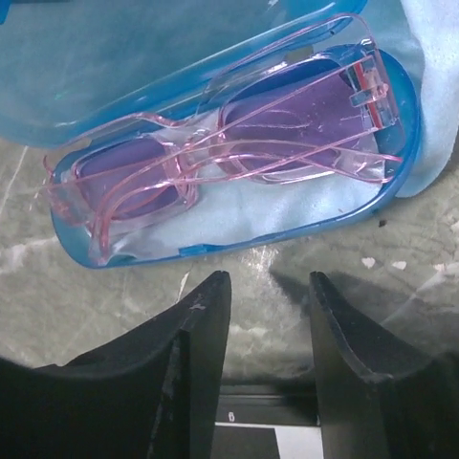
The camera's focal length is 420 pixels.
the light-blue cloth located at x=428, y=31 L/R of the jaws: Right.
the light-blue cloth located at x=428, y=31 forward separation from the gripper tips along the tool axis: 3 centimetres.
